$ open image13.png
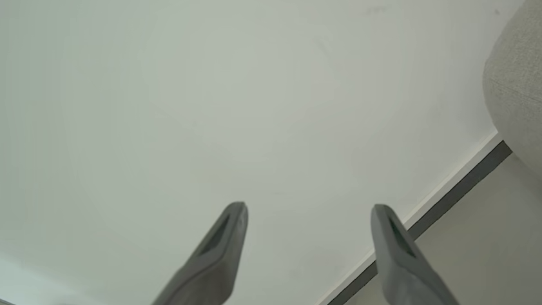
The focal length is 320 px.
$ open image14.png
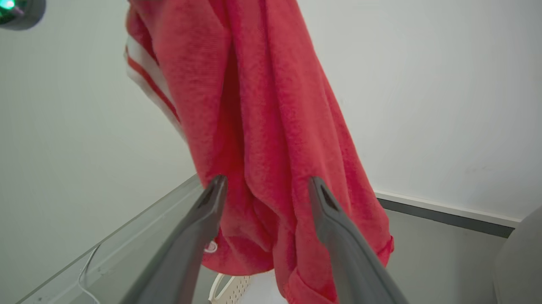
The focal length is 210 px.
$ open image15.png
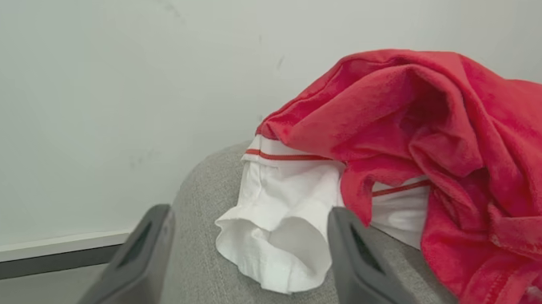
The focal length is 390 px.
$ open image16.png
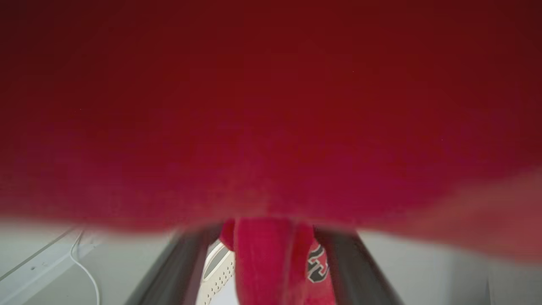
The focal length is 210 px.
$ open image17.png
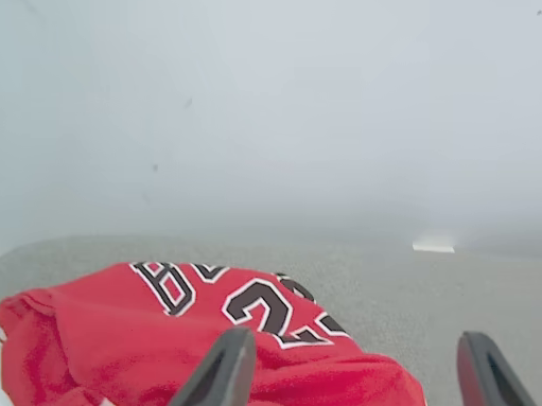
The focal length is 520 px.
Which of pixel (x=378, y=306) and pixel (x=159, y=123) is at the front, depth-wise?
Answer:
Pixel (x=378, y=306).
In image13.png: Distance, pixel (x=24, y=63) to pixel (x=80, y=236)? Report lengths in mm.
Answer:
Around 432 millimetres.
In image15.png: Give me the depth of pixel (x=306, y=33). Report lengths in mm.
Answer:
Around 589 millimetres.
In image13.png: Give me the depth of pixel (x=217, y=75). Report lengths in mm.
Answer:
Around 653 millimetres.
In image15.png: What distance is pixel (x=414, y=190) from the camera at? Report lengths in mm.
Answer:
Around 218 millimetres.
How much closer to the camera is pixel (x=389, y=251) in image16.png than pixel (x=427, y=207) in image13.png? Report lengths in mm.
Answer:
170 millimetres.
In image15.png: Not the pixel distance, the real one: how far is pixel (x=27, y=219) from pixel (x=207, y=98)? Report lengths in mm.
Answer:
Around 349 millimetres.
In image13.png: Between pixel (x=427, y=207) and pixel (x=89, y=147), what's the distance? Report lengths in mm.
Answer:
Around 781 millimetres.
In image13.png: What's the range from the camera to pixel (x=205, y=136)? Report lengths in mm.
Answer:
Around 709 millimetres.
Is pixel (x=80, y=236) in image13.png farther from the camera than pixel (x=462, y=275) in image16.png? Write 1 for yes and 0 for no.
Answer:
1
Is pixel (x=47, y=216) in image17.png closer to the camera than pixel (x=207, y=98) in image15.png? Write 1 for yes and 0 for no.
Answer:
0
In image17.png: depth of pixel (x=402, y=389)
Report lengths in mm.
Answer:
Around 249 millimetres.
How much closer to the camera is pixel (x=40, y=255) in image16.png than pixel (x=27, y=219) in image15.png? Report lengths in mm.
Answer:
151 millimetres.
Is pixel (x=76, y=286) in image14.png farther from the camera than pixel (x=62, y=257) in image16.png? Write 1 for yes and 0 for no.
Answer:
1
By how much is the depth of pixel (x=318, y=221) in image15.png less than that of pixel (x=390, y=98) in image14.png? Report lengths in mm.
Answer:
368 millimetres.
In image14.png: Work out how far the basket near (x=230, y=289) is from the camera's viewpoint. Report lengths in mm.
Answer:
Around 402 millimetres.
